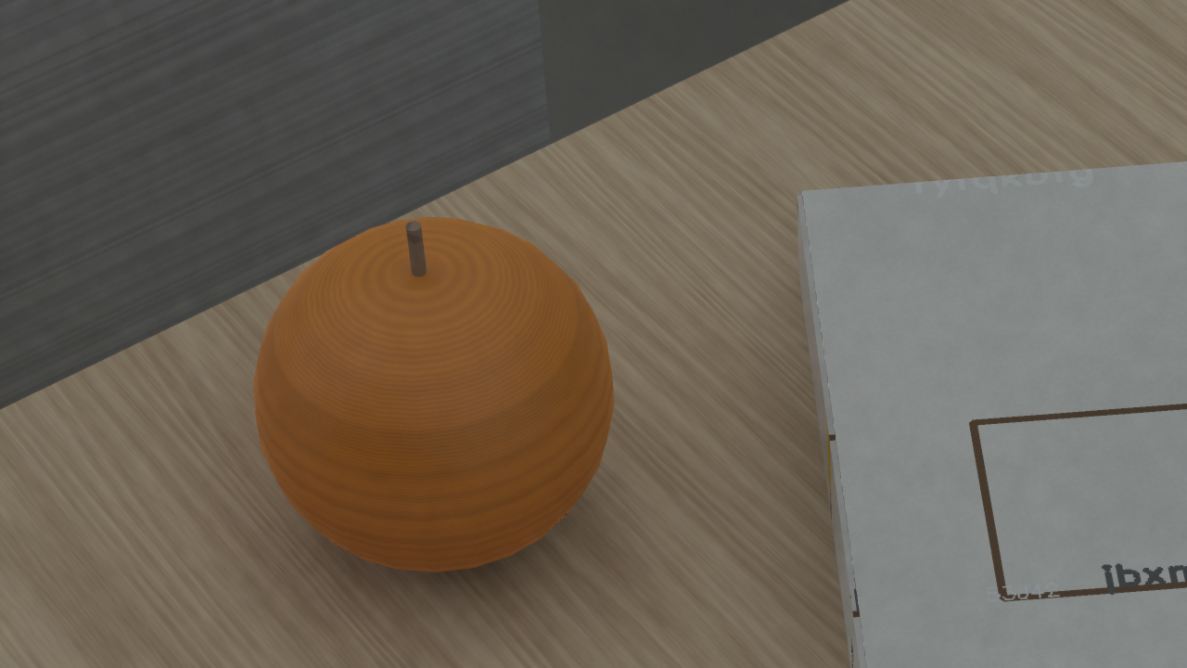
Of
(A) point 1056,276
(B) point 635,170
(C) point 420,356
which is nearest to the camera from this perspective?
(C) point 420,356

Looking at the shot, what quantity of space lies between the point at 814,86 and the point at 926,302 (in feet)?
0.295

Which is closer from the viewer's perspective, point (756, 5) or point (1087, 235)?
point (1087, 235)

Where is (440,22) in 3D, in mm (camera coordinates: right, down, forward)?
(-45, -92, 1105)

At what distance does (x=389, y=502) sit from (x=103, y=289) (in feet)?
1.603

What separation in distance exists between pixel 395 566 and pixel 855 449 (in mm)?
80

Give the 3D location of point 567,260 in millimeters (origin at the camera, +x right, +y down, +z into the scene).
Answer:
(-5, -14, 701)

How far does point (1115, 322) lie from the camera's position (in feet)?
2.133

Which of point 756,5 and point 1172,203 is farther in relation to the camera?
point 756,5

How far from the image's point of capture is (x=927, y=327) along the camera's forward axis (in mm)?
652

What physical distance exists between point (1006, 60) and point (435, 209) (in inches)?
4.61

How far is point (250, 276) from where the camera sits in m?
1.119

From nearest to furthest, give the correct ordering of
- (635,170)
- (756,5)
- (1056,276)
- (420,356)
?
1. (420,356)
2. (1056,276)
3. (635,170)
4. (756,5)

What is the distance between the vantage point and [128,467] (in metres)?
0.668

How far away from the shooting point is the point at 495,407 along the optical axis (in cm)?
60.9

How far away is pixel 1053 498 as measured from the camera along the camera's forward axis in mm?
620

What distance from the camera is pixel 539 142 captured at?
1.159 meters

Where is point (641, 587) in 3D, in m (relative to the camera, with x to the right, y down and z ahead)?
(0.008, 0.043, 0.640)

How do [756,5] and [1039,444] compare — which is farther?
[756,5]

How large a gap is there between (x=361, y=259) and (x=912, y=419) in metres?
0.097

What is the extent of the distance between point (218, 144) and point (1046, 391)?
1.588 feet

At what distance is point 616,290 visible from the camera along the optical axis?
0.695 meters

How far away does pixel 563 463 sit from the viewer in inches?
24.38
